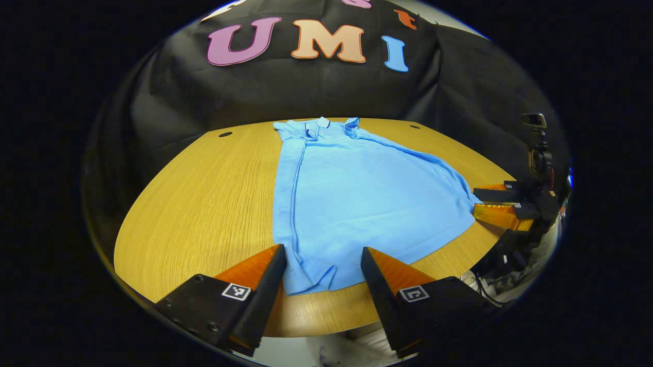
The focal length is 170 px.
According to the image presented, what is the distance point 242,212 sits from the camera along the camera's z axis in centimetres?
19.6

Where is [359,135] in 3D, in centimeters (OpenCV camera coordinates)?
(9.3, -15.2, 43.8)

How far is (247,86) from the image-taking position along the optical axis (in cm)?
50.0

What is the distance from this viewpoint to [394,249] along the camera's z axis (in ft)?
0.508

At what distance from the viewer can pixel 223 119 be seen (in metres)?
0.560

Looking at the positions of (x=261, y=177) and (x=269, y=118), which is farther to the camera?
(x=269, y=118)

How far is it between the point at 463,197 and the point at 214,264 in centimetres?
38.6

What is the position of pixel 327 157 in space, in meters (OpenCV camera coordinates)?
(0.002, -0.061, 0.334)

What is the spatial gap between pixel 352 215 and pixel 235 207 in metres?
0.160

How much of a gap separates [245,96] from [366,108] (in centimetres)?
55.4

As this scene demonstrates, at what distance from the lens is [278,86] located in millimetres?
543

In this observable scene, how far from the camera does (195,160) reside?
330 millimetres

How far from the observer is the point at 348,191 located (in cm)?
23.8

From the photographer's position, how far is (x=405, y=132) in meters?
0.544

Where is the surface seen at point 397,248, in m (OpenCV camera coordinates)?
(0.078, 0.080, 0.155)

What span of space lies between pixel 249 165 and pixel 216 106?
1.626 ft

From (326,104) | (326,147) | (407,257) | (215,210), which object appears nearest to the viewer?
(407,257)

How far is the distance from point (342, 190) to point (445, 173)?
0.240 m

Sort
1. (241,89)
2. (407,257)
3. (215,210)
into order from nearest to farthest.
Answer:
(407,257) < (215,210) < (241,89)

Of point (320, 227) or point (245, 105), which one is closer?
point (320, 227)

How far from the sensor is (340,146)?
0.381 meters

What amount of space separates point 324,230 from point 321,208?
0.039 m

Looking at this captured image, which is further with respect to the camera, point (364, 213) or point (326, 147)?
point (326, 147)
